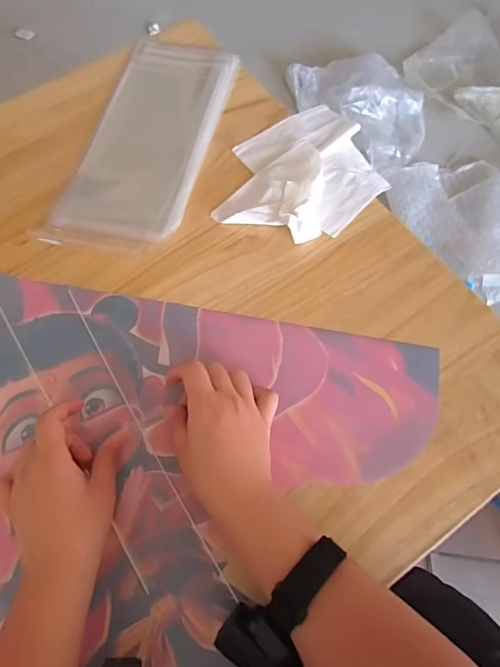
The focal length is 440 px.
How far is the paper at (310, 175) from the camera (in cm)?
57.4
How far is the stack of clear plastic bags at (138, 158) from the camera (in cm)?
59.9
